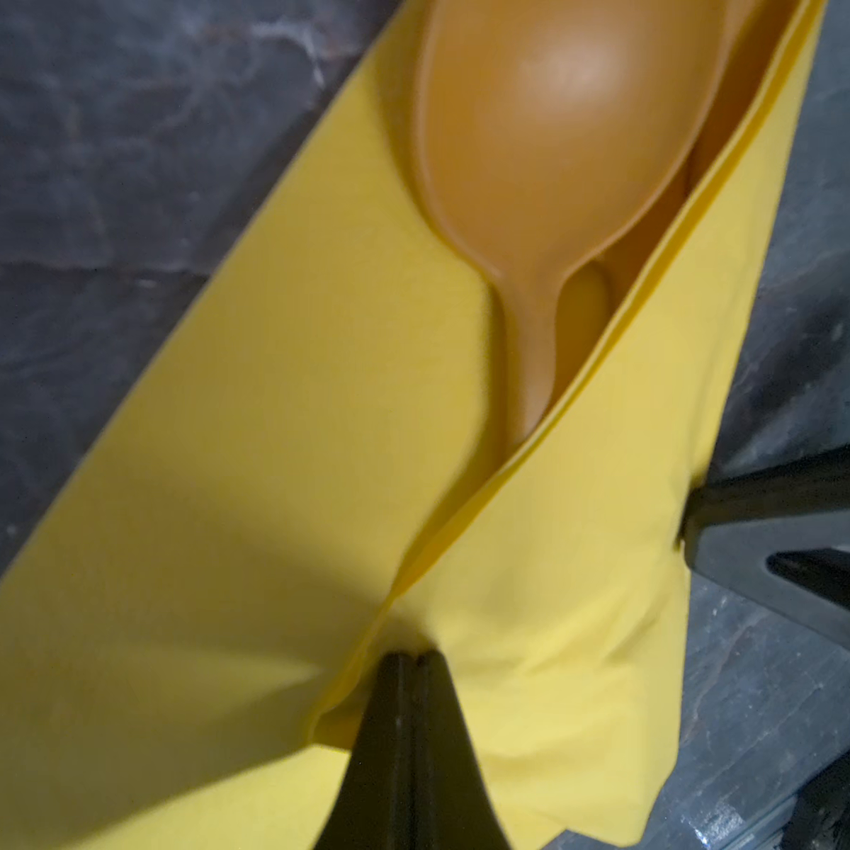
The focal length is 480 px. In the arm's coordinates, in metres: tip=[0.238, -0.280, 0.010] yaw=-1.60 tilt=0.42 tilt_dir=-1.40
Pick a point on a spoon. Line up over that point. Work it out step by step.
Spoon: at (563, 93)
Spot straight below the gripper: (405, 685)
Gap right in the image ≈ 0.017 m
Gap up in the image ≈ 0.095 m
Image right, in the arm's axes = (cos(yaw), sin(yaw)) = (cos(-1.60), sin(-1.60)) = (-0.029, -1.000)
Image up, in the arm's axes = (-sin(yaw), cos(yaw)) = (1.000, -0.029)
Move = gap right × image right + gap up × image up = 0.017 × (-0.029, -1.000) + 0.095 × (1.000, -0.029) = (0.095, -0.020) m
Target = tip + move = (0.238, -0.280) + (0.095, -0.020) = (0.333, -0.300) m
Distance to move = √(0.095² + (-0.020)²) = 0.097 m
Lined up before moving (within 0.02 m)? 0.097 ≥ 0.02, so no
